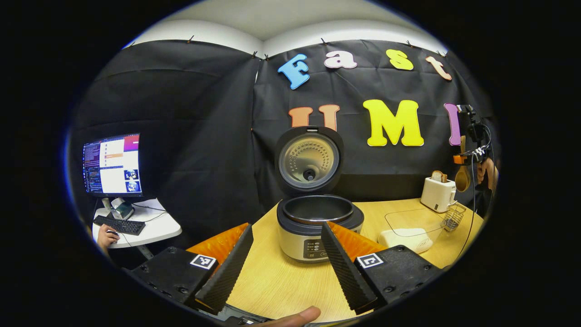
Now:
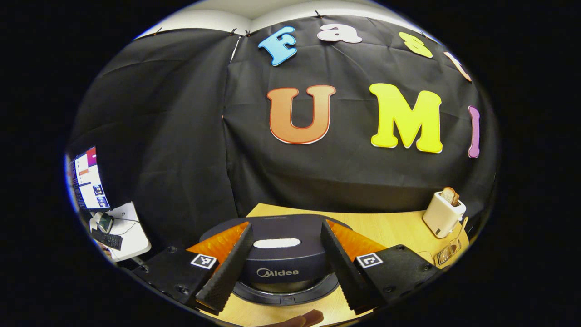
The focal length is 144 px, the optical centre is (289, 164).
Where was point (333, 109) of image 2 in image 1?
[338, 122]
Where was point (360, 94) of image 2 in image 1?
[357, 109]
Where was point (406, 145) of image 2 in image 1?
[394, 143]
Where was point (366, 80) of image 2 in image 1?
[361, 98]
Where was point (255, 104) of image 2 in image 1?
[279, 119]
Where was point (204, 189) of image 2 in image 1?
[233, 188]
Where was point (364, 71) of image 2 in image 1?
[358, 91]
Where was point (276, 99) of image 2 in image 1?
[296, 116]
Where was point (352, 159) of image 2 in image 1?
[355, 157]
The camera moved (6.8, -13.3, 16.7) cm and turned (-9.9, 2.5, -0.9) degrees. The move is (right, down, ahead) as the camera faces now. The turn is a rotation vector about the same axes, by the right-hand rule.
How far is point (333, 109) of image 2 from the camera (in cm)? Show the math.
Same point in image 1: (338, 122)
Lens distortion: too large to triangulate
Depth by eye ≈ 51.4 cm
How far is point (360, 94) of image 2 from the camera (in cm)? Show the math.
Same point in image 1: (357, 109)
Lens distortion: too large to triangulate
Depth by eye ≈ 44.4 cm
